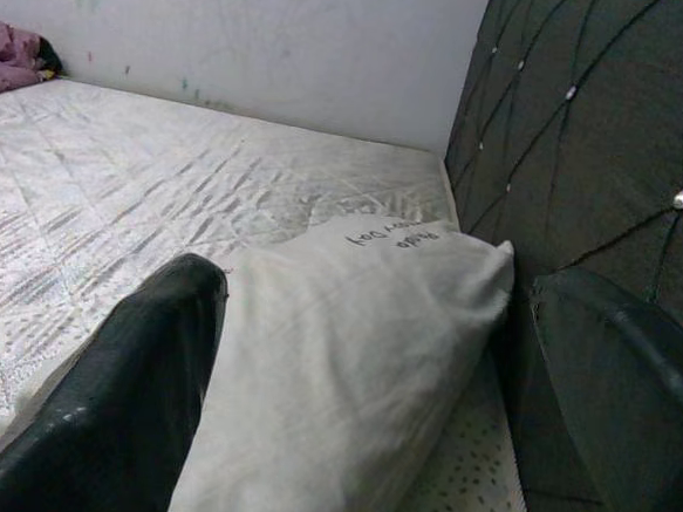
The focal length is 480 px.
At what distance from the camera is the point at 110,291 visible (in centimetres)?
64.5

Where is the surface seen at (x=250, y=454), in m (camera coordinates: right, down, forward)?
(-0.062, 0.133, 0.318)

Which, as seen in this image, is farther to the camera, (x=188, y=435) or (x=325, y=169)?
(x=325, y=169)

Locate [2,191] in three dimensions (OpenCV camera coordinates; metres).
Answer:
(-0.592, -0.112, 0.831)

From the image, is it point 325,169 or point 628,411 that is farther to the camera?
point 325,169

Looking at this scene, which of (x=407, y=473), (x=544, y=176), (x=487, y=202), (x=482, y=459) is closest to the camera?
(x=407, y=473)

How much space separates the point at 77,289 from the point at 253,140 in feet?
2.381

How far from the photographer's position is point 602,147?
1.548ft

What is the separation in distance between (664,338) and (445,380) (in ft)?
1.242

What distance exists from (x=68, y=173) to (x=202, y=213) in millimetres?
292

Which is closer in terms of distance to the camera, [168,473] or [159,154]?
[168,473]

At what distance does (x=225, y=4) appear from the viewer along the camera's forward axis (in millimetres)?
1322

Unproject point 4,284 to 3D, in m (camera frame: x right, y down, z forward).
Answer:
(-0.444, 0.037, 0.624)

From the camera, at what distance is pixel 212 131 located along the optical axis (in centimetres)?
126.5

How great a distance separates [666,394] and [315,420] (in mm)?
304

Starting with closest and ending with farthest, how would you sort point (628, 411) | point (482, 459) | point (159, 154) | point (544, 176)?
point (628, 411) → point (482, 459) → point (544, 176) → point (159, 154)

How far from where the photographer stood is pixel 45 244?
2.339 ft

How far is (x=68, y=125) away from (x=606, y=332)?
1.316 m

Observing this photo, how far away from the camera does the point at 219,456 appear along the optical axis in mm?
316

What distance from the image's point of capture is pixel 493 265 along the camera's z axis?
1.935ft

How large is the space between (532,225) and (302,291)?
334mm

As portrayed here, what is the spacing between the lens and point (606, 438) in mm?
78

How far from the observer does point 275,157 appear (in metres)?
1.176
